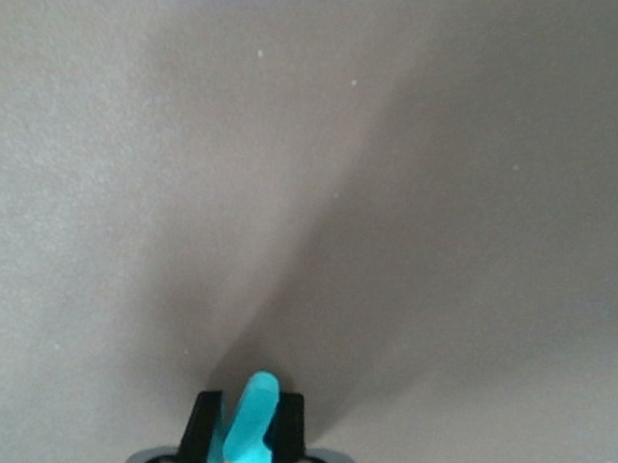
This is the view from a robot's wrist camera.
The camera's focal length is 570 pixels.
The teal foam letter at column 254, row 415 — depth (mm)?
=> 148 mm
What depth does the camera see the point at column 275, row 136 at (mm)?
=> 141 mm
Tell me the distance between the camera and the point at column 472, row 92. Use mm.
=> 141 mm
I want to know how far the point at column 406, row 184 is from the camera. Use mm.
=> 146 mm
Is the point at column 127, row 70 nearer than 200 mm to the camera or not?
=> yes
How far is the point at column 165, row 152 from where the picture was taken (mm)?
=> 141 mm
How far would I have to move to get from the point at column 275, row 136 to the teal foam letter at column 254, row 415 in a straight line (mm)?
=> 72 mm
